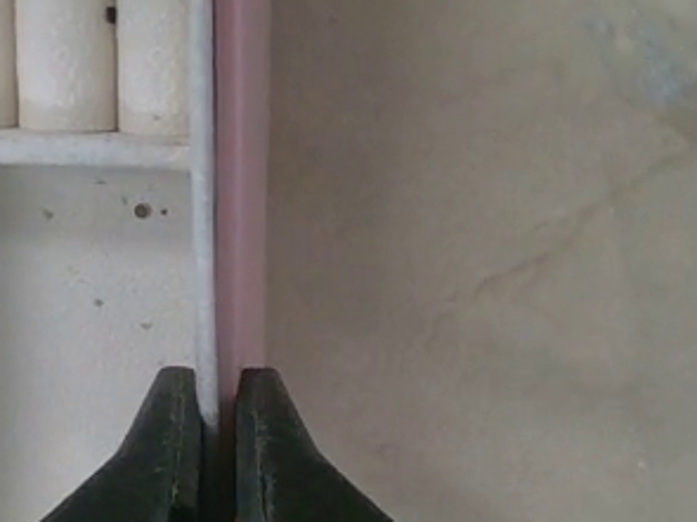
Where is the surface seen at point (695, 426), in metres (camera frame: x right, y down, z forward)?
(0.069, 0.033, 0.213)

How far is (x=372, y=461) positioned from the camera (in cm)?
21.4

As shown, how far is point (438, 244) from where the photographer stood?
20.5 centimetres

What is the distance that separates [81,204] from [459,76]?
0.079m

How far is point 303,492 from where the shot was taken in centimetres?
9.5

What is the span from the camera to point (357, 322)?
20.8cm

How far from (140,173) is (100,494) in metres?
0.073

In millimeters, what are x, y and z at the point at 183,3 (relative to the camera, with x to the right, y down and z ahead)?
(-21, -33, 131)

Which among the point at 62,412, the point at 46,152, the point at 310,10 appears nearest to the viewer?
the point at 46,152

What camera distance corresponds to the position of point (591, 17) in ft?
0.647

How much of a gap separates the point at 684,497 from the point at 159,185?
12.9 cm

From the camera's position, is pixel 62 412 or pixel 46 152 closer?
pixel 46 152

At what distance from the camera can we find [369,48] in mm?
197

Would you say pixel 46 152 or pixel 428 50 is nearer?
pixel 46 152

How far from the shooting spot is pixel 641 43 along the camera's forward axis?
0.198 m

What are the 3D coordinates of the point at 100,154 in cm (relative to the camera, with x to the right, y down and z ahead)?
(-3.2, -1.3, 12.8)

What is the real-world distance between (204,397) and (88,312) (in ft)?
0.144

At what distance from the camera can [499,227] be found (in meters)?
0.205

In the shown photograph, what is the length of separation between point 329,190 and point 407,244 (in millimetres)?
19

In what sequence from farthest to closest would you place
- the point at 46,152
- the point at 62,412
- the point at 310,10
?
the point at 310,10 → the point at 62,412 → the point at 46,152

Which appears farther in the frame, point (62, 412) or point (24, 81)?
point (62, 412)

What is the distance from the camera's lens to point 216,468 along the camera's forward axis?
10.8 cm

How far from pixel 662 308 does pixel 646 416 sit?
0.074 ft
